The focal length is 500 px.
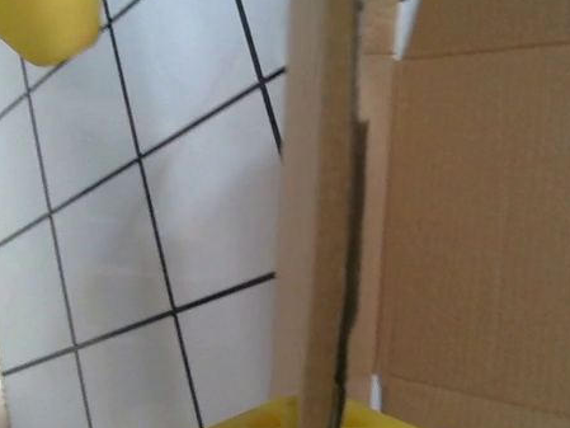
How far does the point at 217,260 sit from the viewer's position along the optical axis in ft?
0.927

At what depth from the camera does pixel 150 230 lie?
0.313m

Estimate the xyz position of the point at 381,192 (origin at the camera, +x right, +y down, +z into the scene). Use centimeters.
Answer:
(4.1, -0.9, 21.5)

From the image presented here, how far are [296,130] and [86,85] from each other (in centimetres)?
17.9

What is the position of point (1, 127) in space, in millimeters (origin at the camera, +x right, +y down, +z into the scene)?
(-229, -70, 414)

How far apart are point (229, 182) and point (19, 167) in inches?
8.27

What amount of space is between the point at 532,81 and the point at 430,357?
0.371ft

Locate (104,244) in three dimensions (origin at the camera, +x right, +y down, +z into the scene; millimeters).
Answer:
(-120, 20, 336)

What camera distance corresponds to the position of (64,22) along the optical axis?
10.7 centimetres

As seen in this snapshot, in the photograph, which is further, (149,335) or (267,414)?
(149,335)

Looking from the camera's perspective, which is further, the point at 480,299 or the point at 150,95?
the point at 150,95

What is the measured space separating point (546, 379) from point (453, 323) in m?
0.038

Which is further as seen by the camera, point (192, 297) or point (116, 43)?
point (116, 43)

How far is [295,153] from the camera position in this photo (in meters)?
0.258

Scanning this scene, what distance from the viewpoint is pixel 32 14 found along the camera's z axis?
104mm

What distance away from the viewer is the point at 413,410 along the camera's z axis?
0.660 ft

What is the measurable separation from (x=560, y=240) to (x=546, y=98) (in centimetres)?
5.2

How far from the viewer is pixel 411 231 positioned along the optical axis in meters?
0.207

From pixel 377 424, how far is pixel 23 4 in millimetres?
104

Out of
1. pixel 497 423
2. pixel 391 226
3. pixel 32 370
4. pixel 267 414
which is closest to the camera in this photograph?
pixel 267 414

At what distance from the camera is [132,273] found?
0.320 meters

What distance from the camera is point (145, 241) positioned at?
316 mm

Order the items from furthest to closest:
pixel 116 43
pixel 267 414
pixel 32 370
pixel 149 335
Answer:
1. pixel 32 370
2. pixel 116 43
3. pixel 149 335
4. pixel 267 414
